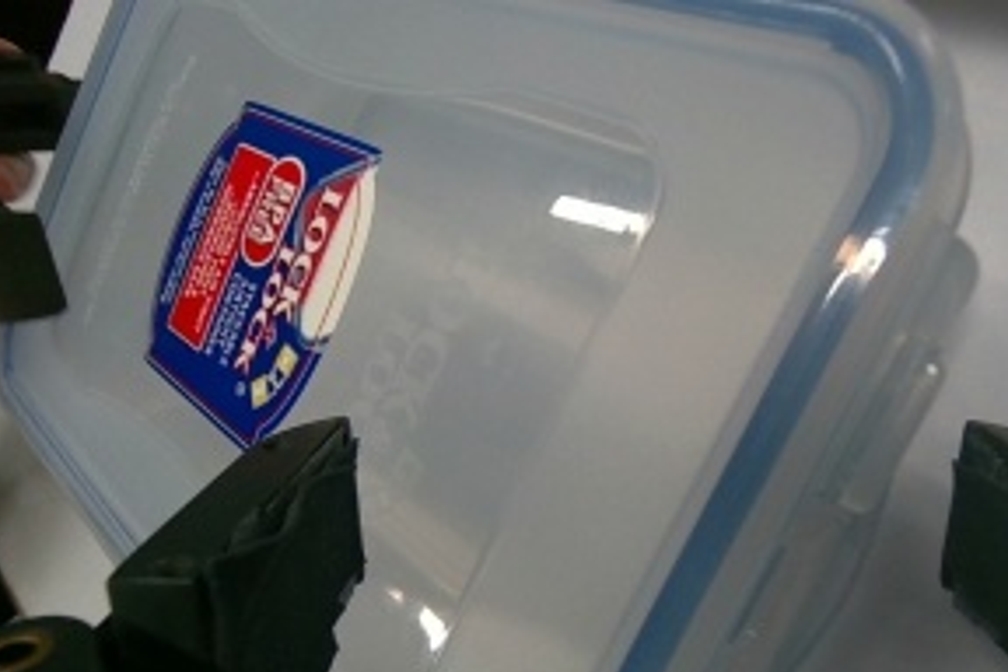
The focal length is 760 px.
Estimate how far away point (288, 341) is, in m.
0.118
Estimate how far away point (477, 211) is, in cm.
10.2
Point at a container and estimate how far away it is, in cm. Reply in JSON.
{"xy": [544, 232], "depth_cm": 9.6}
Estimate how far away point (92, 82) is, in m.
0.170
